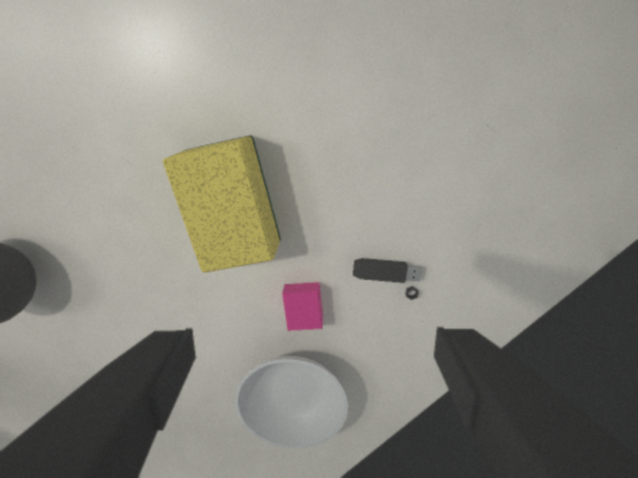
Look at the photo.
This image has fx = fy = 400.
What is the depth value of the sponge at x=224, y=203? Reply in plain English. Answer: The sponge at x=224, y=203 has a depth from the camera of 27 centimetres.
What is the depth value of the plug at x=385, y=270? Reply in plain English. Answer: The plug at x=385, y=270 has a depth from the camera of 32 centimetres.
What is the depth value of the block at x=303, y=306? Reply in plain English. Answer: The block at x=303, y=306 has a depth from the camera of 32 centimetres.
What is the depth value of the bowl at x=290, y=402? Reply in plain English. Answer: The bowl at x=290, y=402 has a depth from the camera of 38 centimetres.
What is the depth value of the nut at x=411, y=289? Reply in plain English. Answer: The nut at x=411, y=289 has a depth from the camera of 33 centimetres.
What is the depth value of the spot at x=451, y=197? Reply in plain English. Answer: The spot at x=451, y=197 has a depth from the camera of 30 centimetres.
